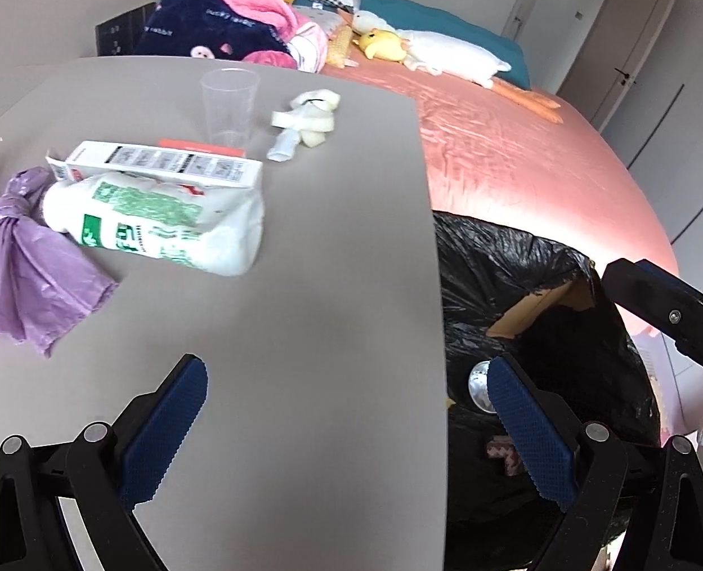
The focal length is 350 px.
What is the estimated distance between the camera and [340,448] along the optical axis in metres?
0.15

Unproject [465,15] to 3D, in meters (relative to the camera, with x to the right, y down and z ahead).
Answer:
(0.955, -2.214, 2.115)

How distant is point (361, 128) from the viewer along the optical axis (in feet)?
0.99

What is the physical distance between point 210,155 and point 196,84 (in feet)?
0.60

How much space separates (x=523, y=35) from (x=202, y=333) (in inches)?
176.20

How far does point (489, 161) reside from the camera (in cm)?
93.0

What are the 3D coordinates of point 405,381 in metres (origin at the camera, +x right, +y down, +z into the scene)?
(0.028, 0.050, 0.174)

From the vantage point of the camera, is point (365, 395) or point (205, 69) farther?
point (205, 69)

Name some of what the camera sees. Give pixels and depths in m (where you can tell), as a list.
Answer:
- purple bag (14,282)
- clear cup (229,104)
- black bag (526,270): 0.446 m
- silver lid (477,391): 0.488 m
- white carton (162,164): 0.182 m

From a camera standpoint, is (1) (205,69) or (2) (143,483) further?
(1) (205,69)

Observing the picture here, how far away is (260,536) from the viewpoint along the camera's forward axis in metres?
0.12

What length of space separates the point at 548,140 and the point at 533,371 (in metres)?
1.11

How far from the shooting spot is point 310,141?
0.26 meters

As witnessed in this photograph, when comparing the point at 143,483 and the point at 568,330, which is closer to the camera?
the point at 143,483

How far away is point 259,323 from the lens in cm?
17.2

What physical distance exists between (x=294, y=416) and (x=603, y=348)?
17.12 inches

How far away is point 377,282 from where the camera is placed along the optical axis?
0.673 ft

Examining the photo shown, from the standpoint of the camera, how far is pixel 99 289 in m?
0.15
